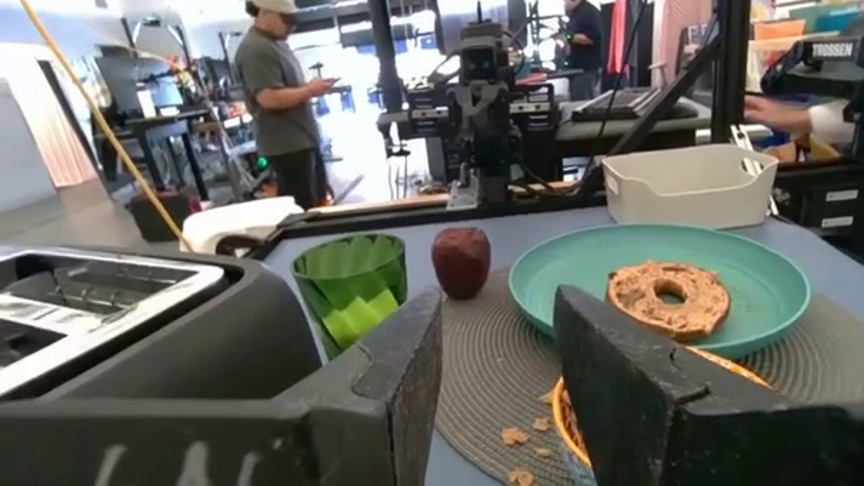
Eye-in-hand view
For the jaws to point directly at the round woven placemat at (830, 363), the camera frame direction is down.
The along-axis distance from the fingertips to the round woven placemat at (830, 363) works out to 17.3 cm.
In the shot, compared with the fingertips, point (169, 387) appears lower.
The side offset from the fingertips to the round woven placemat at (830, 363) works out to 24.7 cm to the right.
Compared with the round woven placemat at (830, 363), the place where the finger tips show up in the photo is higher.
